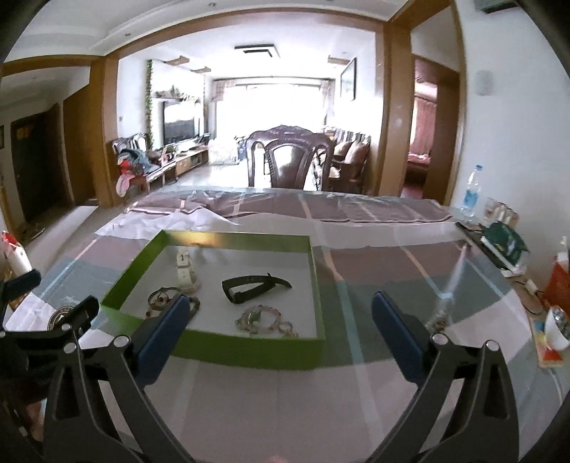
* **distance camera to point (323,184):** 108 centimeters
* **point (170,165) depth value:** 326 centimeters
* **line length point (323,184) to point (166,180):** 322 centimeters
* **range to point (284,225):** 53 centimeters
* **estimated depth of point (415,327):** 7 centimeters
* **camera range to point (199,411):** 17 centimeters
